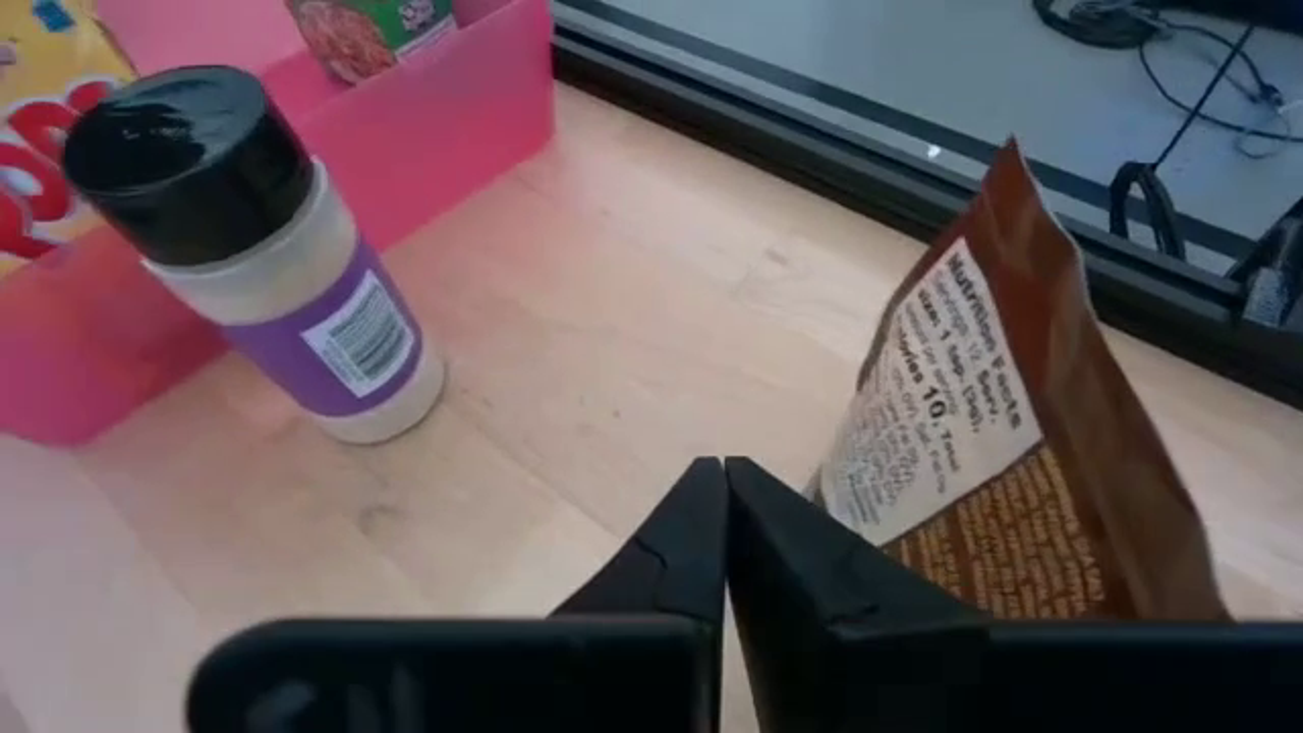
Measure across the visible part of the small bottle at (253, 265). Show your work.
Actual span ≈ 4.4 cm
Opposite edges: (201, 312), (336, 191)
Span in pixels = √((336 − 201)² + (312 − 191)²) = 181 px
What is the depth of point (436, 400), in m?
0.231
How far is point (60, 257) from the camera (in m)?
0.188
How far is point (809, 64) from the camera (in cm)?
173.0
